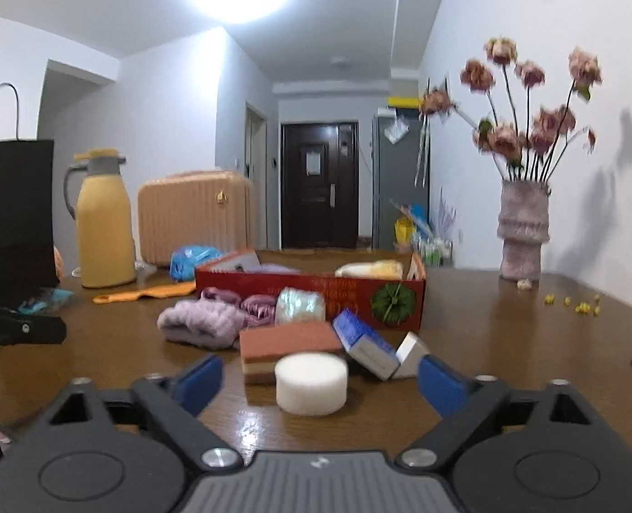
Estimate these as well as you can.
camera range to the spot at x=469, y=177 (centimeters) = 183.4
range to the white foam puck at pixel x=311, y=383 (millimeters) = 251
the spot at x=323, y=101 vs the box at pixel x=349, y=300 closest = box at pixel x=349, y=300
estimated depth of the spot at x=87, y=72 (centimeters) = 258.6
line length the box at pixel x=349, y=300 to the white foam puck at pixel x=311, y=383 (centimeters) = 20.0
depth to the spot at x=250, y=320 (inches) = 16.1
